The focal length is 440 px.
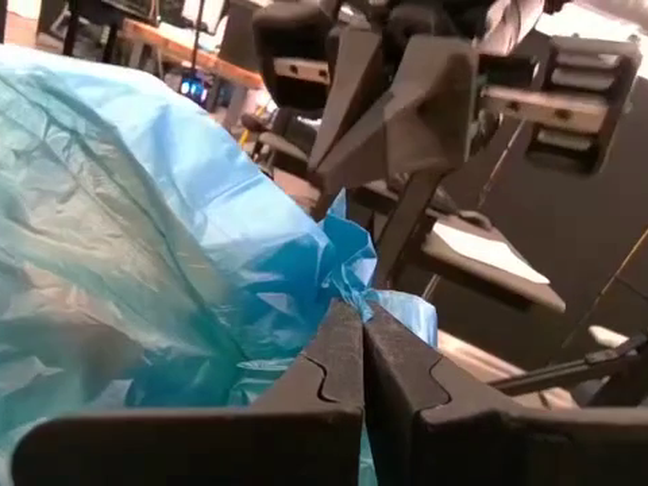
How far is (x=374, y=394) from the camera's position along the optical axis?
8.3 centimetres

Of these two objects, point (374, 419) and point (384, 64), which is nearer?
point (374, 419)

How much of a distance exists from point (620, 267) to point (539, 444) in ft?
8.587

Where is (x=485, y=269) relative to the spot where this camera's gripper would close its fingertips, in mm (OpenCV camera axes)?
(394, 46, 984)

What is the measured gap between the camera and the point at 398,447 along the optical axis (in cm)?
6.9

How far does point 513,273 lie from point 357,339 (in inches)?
46.41

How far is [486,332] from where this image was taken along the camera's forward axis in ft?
8.669

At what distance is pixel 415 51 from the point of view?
17.7 cm

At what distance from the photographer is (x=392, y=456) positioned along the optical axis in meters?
0.074

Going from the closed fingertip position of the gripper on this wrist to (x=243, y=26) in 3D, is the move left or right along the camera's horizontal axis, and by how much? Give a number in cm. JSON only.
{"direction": "left", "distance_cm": 45.6}

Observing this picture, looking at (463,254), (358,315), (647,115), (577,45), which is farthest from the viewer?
(647,115)

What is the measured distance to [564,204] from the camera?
2.186 meters

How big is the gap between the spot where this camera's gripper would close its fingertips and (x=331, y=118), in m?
0.096

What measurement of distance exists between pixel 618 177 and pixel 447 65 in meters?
2.374

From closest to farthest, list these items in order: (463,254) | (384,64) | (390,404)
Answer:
1. (390,404)
2. (384,64)
3. (463,254)

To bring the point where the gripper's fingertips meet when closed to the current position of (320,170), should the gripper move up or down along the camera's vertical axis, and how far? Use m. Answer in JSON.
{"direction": "up", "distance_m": 0.047}

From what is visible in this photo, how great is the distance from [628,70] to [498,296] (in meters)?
0.998

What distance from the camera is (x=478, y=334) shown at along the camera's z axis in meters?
2.662

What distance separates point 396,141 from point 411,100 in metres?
0.016

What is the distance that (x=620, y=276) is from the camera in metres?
2.201

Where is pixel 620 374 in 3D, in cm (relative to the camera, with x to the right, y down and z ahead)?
(40.6, 18.1, 59.5)

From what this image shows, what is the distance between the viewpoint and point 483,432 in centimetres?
4.3

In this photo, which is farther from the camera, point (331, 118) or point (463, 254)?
point (463, 254)

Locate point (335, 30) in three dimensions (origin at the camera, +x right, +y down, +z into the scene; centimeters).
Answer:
(0.5, -9.9, 20.5)

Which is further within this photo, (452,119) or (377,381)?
(452,119)

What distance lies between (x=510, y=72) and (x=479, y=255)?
3.467 ft

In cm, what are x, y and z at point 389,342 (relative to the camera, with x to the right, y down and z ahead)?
(1.2, 1.8, 8.1)
